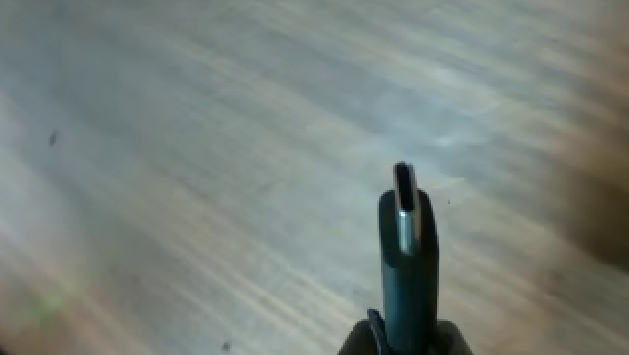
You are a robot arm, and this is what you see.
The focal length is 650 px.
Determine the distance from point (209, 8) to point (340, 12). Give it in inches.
about 1.3 in
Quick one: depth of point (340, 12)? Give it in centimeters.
about 10.9 cm
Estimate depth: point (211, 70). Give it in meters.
about 0.141 m
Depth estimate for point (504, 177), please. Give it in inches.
about 4.0 in
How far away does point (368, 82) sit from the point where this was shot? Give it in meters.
about 0.112 m
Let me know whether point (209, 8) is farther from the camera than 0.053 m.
yes
